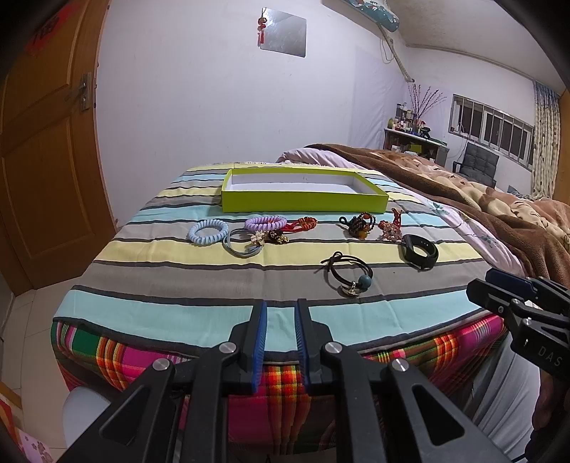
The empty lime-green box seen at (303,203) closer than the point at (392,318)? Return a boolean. false
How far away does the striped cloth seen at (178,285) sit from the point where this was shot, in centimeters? The striped cloth seen at (178,285) sits about 19.1 centimeters away.
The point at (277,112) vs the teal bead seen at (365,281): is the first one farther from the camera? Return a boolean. true
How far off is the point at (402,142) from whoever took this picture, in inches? Maybe 85.9 inches.
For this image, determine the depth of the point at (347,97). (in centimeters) The depth is 161.9 centimeters.
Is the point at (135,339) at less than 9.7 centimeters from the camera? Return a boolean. false
